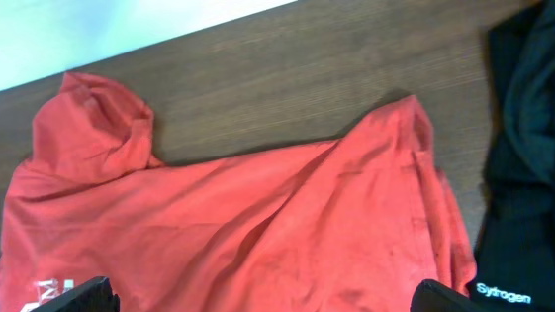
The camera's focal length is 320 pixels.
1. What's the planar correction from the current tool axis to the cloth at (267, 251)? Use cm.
Shift 0.3cm right and 16.5cm down.
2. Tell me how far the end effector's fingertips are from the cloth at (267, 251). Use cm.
The gap is 28.9cm.
